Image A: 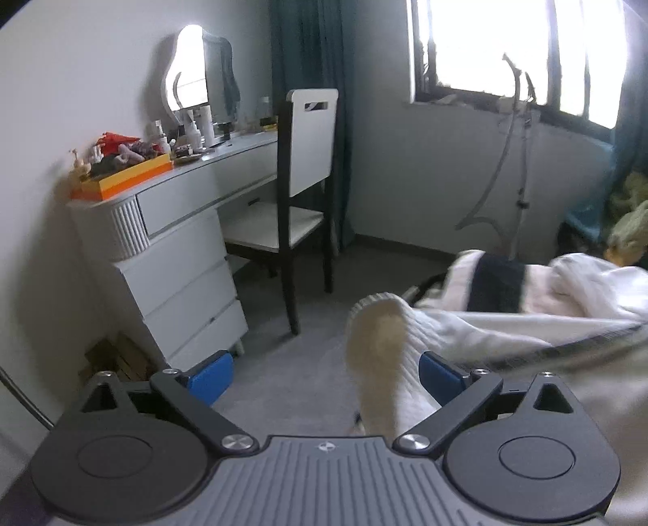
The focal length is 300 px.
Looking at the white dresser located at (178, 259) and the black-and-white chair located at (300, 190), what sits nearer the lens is the white dresser.
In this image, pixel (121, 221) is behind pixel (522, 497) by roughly 56.7 cm.
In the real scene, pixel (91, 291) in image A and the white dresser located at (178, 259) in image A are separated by 45.9 cm, point to point.
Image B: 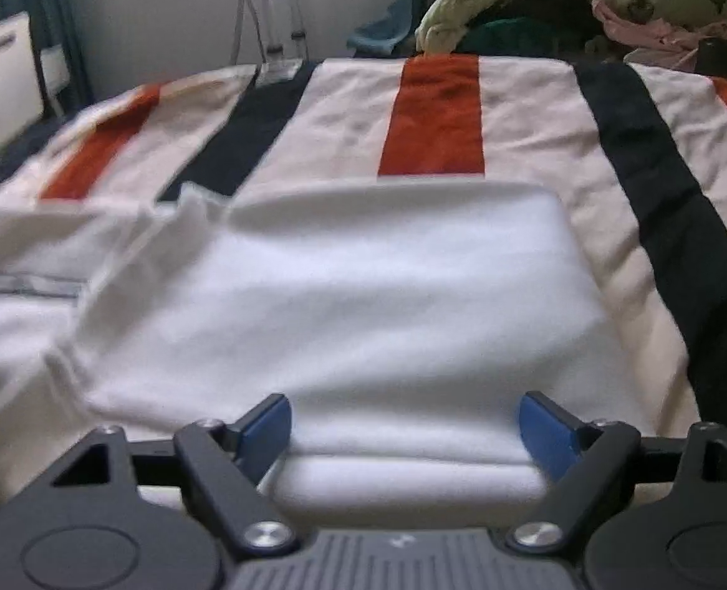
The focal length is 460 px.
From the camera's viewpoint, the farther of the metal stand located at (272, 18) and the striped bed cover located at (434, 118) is the metal stand.
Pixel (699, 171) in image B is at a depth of 34.5 cm.
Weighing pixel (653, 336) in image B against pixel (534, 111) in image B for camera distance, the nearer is pixel (653, 336) in image B.
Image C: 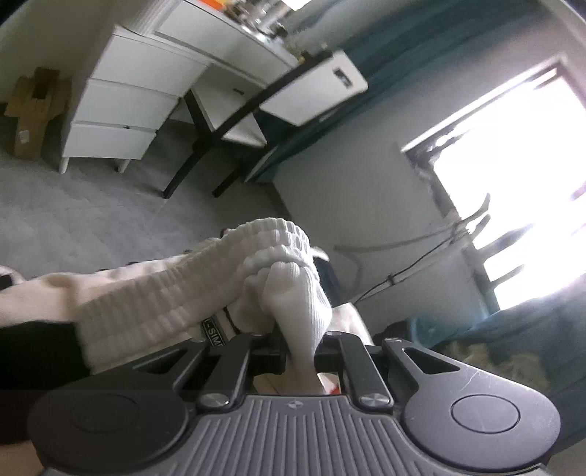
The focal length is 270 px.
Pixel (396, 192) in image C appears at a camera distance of 142.6 cm.
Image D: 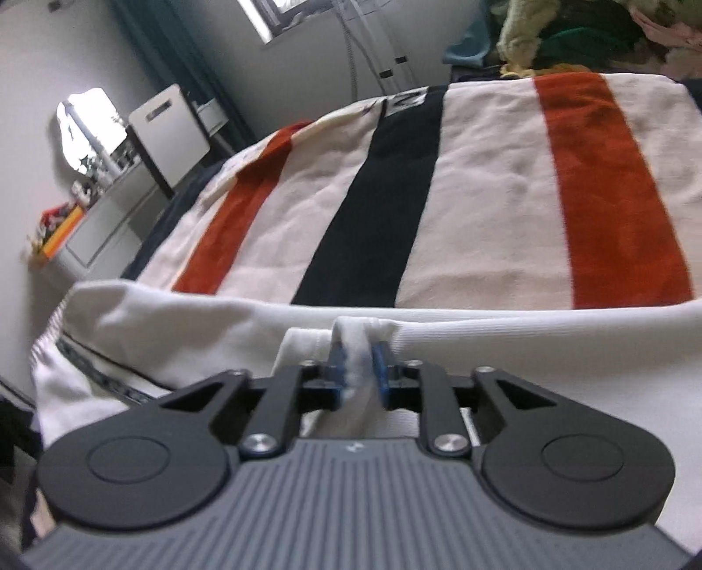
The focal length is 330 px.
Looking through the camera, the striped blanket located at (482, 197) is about 25.0 cm away.
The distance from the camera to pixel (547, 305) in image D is 17.2 cm.
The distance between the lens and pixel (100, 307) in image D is 28.0 cm.
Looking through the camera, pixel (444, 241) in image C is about 126.3 cm away.
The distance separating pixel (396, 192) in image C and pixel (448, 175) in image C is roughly 36.8 cm.
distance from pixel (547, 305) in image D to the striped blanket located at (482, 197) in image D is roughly 11.3 cm
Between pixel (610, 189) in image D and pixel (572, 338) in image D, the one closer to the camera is pixel (572, 338) in image D.
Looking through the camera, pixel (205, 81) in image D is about 144.0 cm away.
